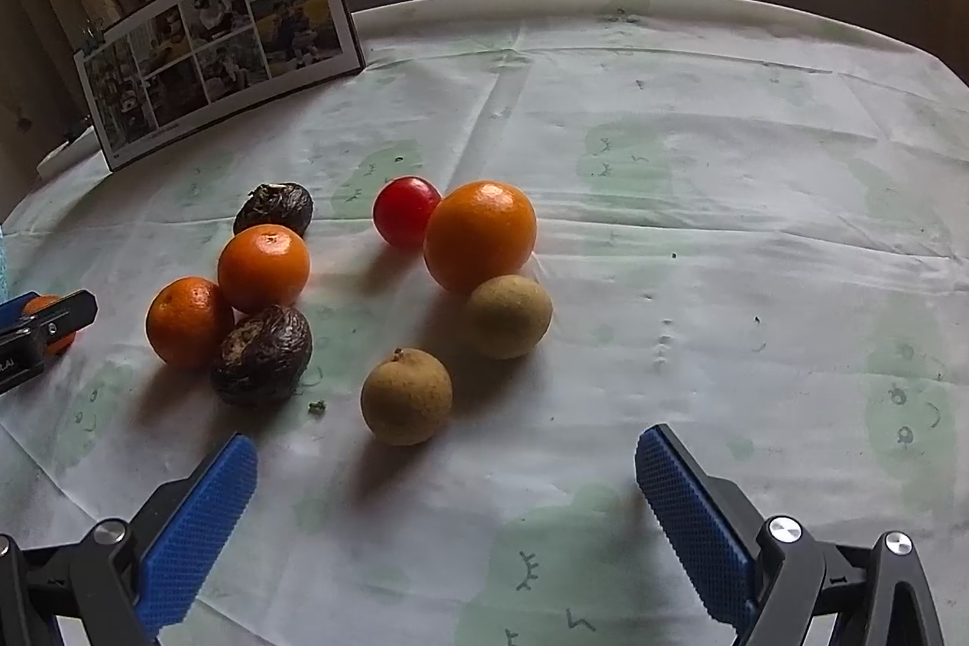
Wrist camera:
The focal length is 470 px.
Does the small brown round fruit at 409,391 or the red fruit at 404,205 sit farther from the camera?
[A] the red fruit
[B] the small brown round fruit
A

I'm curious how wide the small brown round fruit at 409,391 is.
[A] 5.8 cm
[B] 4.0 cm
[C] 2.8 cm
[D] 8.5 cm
C

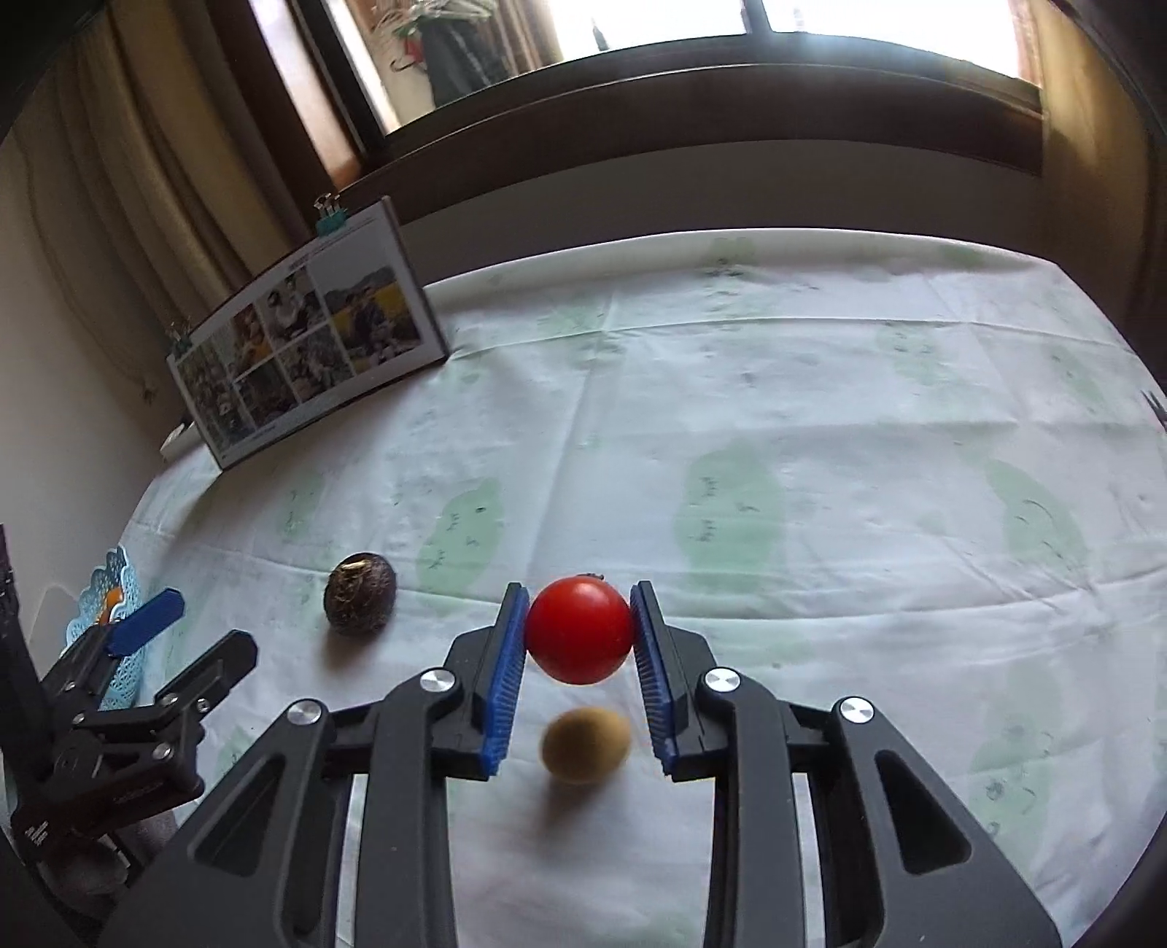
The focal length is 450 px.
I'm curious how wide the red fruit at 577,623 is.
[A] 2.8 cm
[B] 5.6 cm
A

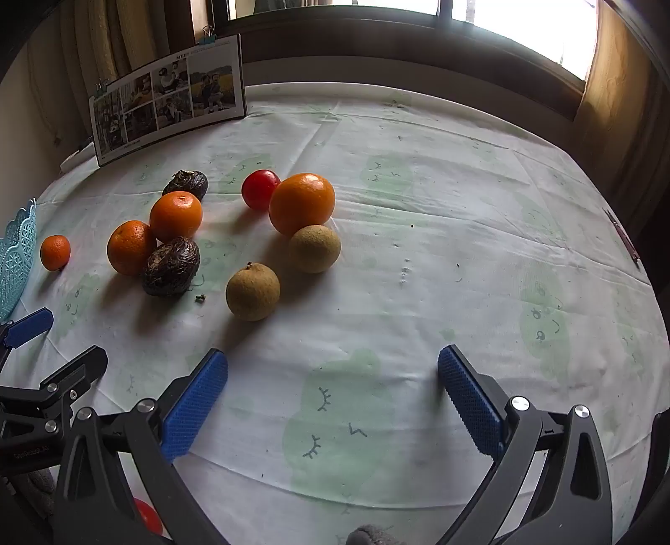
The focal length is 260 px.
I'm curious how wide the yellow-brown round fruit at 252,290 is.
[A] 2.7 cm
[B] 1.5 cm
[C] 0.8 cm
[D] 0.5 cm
A

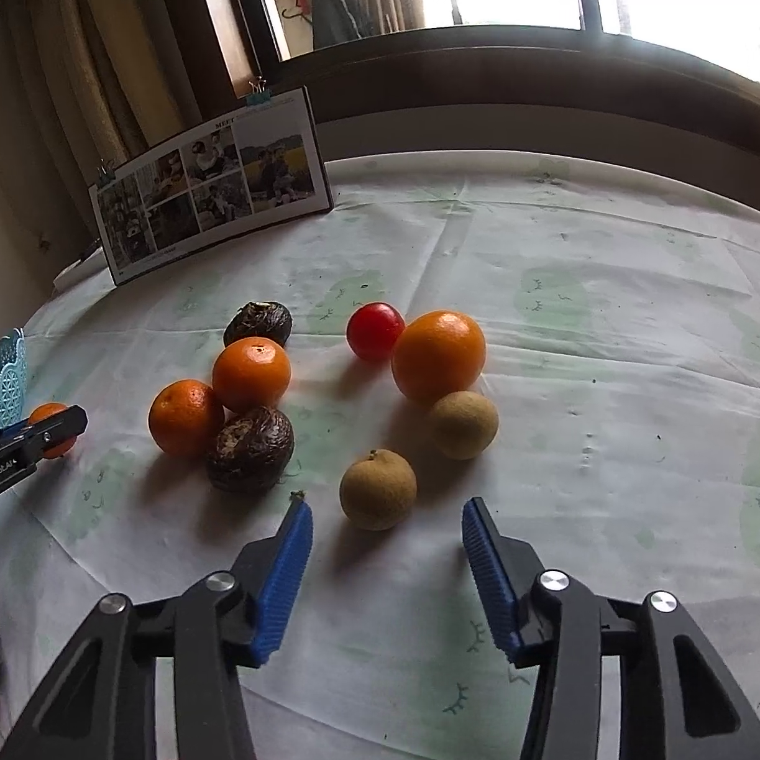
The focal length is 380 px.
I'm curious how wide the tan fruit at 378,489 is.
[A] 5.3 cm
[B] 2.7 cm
B

